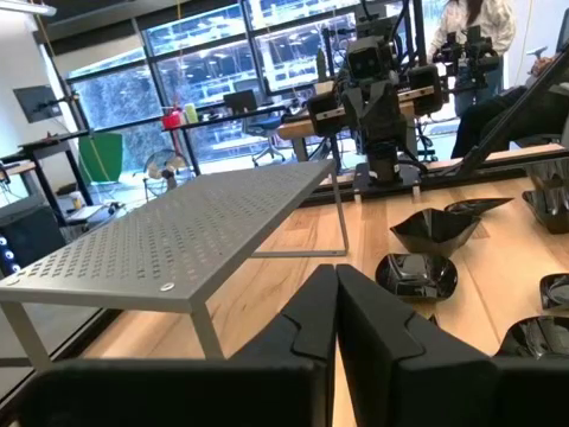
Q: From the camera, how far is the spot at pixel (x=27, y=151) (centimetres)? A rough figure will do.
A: 360 cm.
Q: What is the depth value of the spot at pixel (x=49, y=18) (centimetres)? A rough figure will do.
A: 410 cm.
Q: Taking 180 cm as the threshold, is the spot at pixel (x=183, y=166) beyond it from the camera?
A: Yes.
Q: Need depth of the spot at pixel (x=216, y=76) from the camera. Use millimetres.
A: 3971 mm.
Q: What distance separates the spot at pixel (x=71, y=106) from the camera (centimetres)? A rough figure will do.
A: 426 cm.
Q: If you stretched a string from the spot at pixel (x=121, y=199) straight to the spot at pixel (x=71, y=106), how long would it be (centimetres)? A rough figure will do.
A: 113 cm.
